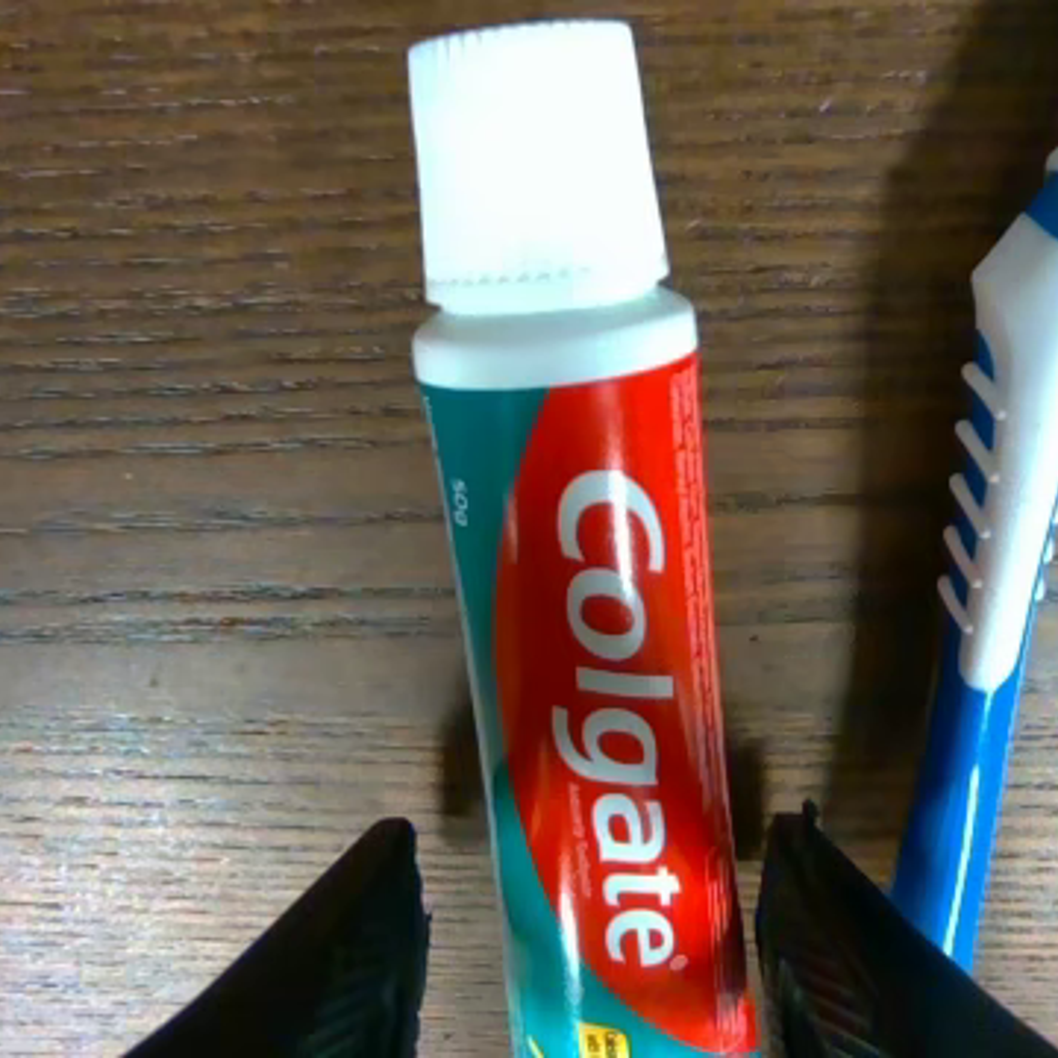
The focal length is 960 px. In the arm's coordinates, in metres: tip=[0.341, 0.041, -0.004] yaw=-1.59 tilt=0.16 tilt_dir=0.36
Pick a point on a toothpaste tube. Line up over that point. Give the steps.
Toothpaste tube: at (553, 351)
Spot straight below the gripper: (589, 867)
Error right in the image ≈ -0.002 m
Error up in the image ≈ 0.052 m
Image right, in the arm's axes = (cos(yaw), sin(yaw)) = (cos(-1.59), sin(-1.59)) = (-0.019, -1.000)
Image up, in the arm's axes = (-sin(yaw), cos(yaw)) = (1.000, -0.019)
Move = error right * image right + error up * image up = -0.002 * (-0.019, -1.000) + 0.052 * (1.000, -0.019) = (0.052, 0.001) m
Target = tip + move = (0.341, 0.041) + (0.052, 0.001) = (0.393, 0.042) m
Length of the move = sqrt(0.052^2 + 0.001^2) = 0.052 m
Lined up to begin with (within 0.02 m)? 0.052 >= 0.02, so no
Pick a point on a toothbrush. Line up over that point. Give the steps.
Toothbrush: at (1056, 274)
Spot straight below the gripper: (589, 867)
Error right in the image ≈ 0.036 m
Error up in the image ≈ 0.058 m
Image right, in the arm's axes = (cos(yaw), sin(yaw)) = (cos(-1.59), sin(-1.59)) = (-0.019, -1.000)
Image up, in the arm's axes = (-sin(yaw), cos(yaw)) = (1.000, -0.019)
Move = error right * image right + error up * image up = 0.036 * (-0.019, -1.000) + 0.058 * (1.000, -0.019) = (0.057, -0.037) m
Target = tip + move = (0.341, 0.041) + (0.057, -0.037) = (0.398, 0.004) m
Length of the move = sqrt(0.057^2 + (-0.037)^2) = 0.068 m
Lined up to begin with (within 0.02 m)? 0.068 >= 0.02, so no
